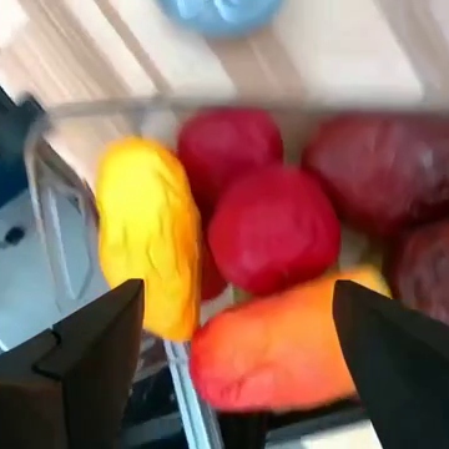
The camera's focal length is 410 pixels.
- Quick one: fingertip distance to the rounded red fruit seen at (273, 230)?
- The fingertips are 81 mm from the rounded red fruit seen at (273, 230).
